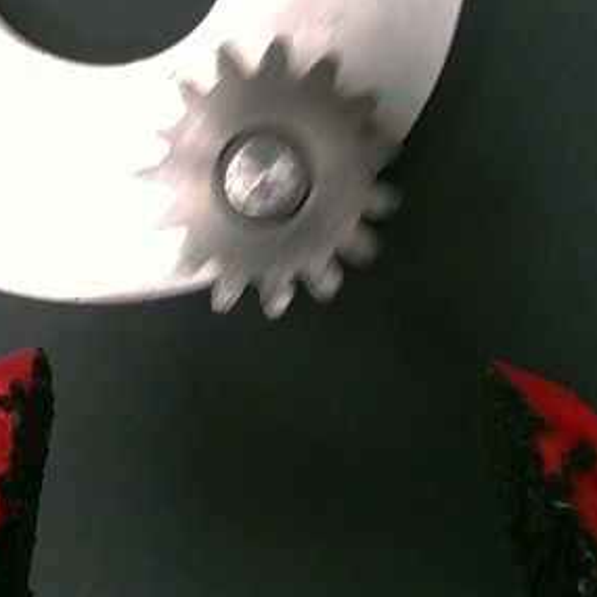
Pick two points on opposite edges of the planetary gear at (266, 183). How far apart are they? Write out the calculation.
Real size ≈ 3.8 cm
Edges: (182, 263), (360, 94)
Size in the image = sqrt((360 - 182)^2 + (263 - 94)^2) = 245 px
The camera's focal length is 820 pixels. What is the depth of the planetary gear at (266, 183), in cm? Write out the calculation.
Depth = focal length * real size / size in the image = 820 * 3.8 / 245 = 12.7 cm
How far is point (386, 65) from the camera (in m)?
0.149
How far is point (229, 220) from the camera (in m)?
0.126
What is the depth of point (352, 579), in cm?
15.6
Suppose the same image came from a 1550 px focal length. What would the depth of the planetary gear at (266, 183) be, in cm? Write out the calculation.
Depth = focal length * real size / size in the image = 1550 * 3.8 / 245 = 24.0 cm
